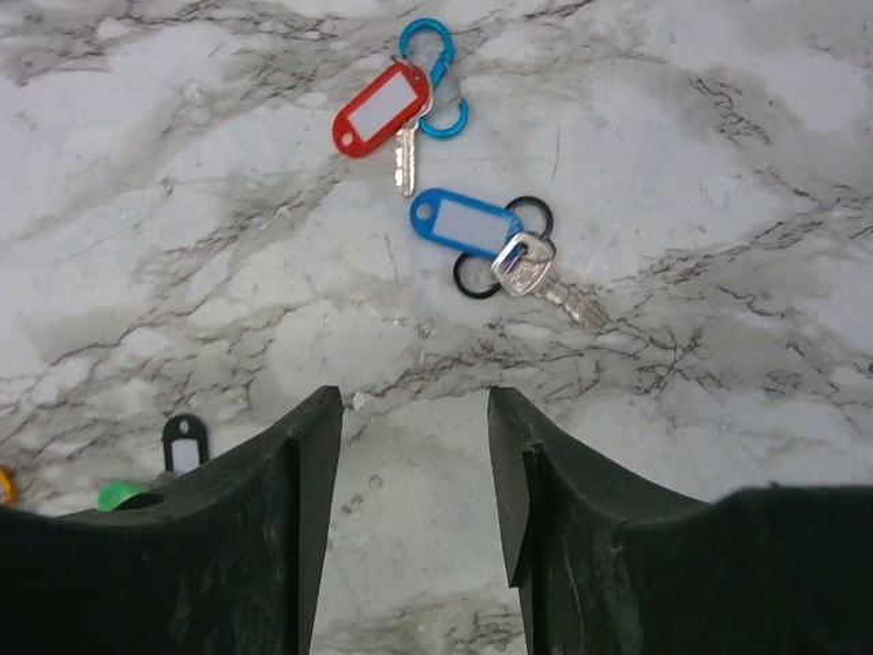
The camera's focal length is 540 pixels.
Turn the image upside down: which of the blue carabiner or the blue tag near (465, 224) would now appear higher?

the blue tag

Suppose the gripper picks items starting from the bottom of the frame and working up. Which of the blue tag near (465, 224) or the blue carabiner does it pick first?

the blue tag

